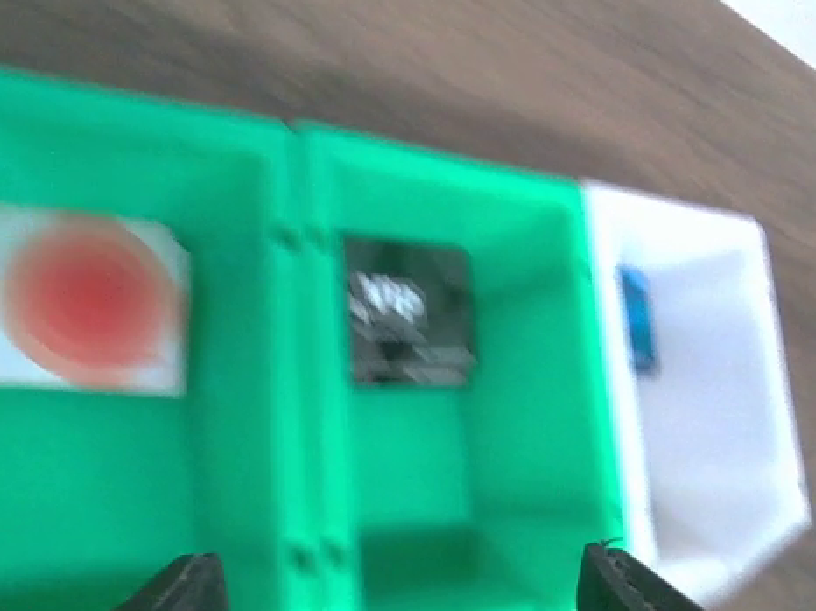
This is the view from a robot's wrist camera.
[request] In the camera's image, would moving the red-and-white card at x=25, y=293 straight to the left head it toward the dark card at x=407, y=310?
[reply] no
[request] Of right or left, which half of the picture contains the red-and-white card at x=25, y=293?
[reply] left
